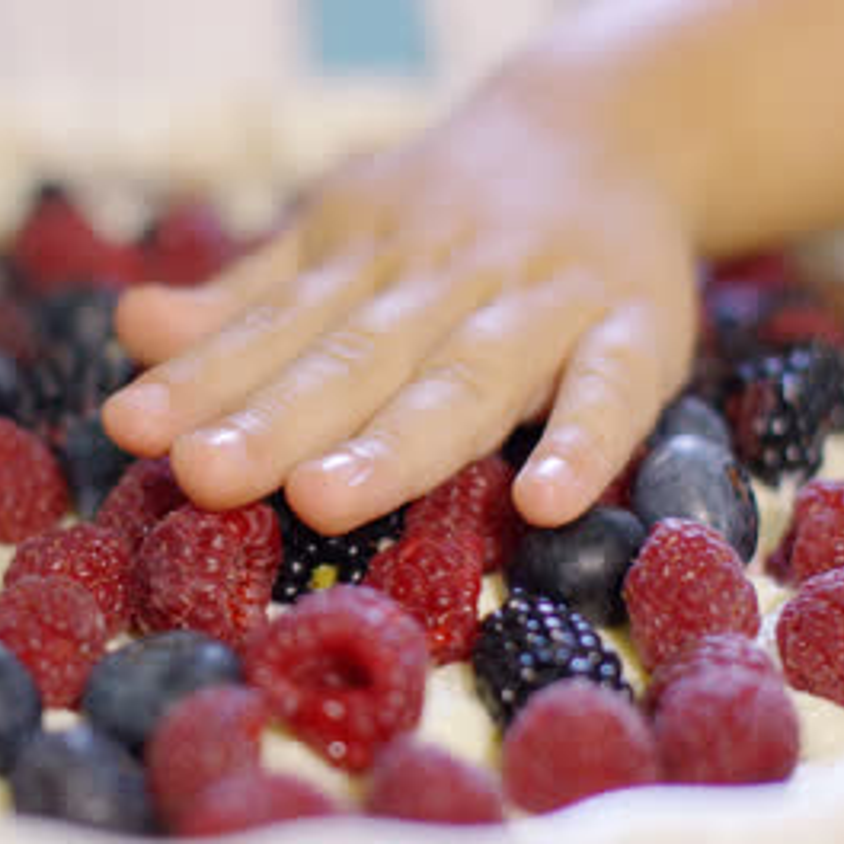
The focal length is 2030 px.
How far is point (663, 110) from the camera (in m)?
0.325
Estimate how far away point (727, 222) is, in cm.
33.3
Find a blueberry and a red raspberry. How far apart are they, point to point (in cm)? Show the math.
Blueberry: at (155, 682), depth ≈ 21.7 cm
Red raspberry: at (340, 672), depth ≈ 21.9 cm
Offset in the image plane ≈ 2.0 cm
Depth offset = 21.9 - 21.7 = 0.2 cm
Total distance = √(offset in the image plane² + depth offset²) = √(2.0² + 0.2²) = 2.0 cm
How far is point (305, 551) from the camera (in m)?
0.245
